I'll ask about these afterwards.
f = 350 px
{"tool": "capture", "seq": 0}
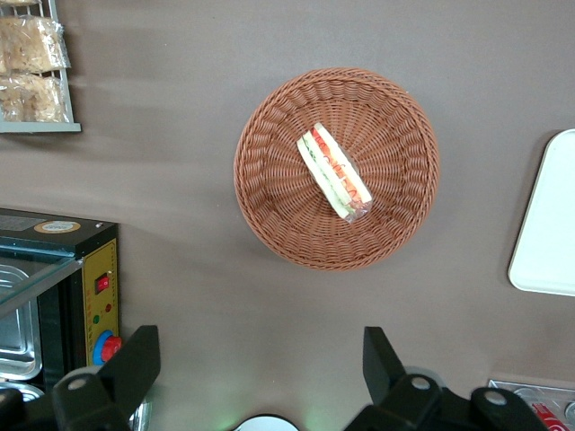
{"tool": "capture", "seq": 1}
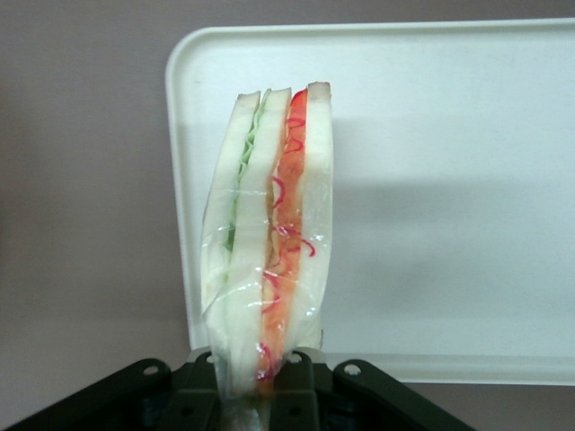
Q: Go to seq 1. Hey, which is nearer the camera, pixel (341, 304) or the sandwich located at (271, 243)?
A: The sandwich located at (271, 243)
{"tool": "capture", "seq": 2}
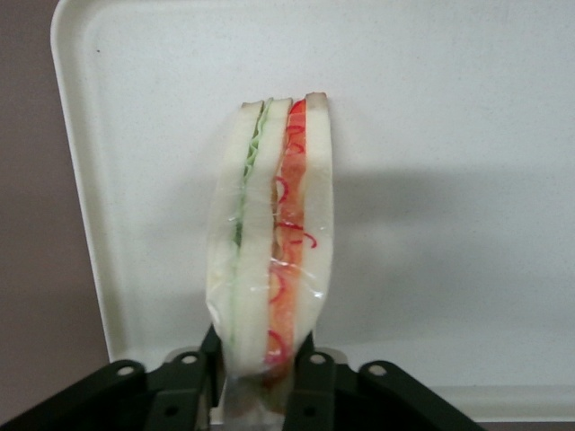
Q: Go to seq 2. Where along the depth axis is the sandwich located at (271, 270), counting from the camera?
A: 4.9 in
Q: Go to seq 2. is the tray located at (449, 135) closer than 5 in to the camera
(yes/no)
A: No
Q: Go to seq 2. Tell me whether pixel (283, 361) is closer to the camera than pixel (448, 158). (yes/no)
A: Yes
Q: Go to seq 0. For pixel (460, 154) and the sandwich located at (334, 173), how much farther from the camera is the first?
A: 3.1 in
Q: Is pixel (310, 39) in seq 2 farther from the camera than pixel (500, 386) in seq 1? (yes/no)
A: No
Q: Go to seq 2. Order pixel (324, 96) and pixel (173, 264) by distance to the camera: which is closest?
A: Pixel (324, 96)
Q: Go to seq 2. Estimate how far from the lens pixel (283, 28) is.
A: 7.1 in
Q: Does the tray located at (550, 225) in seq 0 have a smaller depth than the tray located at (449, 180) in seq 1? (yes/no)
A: No
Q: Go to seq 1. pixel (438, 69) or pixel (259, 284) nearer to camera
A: Pixel (259, 284)
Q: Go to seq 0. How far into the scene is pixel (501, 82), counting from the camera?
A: 20.0 in
